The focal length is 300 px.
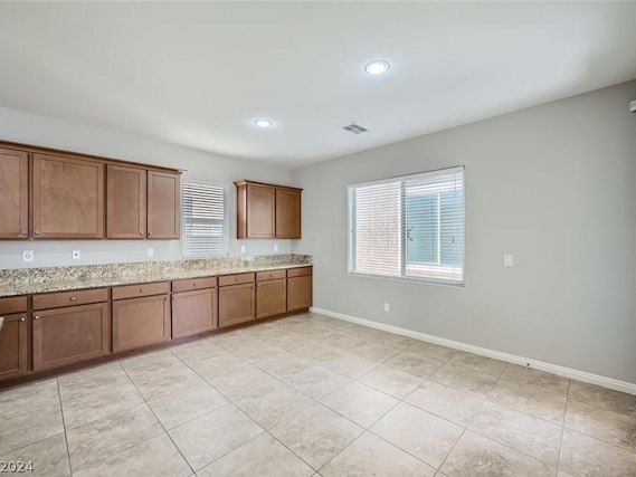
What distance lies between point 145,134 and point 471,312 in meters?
4.56

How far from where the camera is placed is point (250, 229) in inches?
193

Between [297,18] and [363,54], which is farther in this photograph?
[363,54]

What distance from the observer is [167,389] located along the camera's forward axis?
107 inches

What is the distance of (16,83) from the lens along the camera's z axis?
2611mm

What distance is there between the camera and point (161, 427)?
2.18 m

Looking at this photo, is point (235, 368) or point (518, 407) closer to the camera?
point (518, 407)

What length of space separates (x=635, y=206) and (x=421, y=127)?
210 centimetres

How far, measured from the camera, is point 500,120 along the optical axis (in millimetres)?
3228

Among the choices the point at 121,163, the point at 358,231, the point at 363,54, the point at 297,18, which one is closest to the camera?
the point at 297,18

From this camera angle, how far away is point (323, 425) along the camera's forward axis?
219 centimetres

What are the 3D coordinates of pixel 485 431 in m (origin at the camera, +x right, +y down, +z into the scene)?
(1.18, 1.36, 2.09)

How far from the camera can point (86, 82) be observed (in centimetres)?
257

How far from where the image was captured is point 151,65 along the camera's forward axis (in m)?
2.31

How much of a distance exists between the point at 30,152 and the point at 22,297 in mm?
1436

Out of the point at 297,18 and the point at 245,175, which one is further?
the point at 245,175

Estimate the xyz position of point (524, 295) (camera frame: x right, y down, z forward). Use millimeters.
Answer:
(2147, 591, 3079)

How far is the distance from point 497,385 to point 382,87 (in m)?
2.88

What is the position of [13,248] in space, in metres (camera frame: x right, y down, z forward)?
(-3.14, 0.10, 3.15)

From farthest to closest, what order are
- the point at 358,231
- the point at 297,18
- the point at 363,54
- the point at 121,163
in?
1. the point at 358,231
2. the point at 121,163
3. the point at 363,54
4. the point at 297,18

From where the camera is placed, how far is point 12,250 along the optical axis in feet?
10.3

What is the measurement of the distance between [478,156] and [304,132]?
6.81 ft

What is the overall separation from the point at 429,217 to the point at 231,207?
3079 millimetres
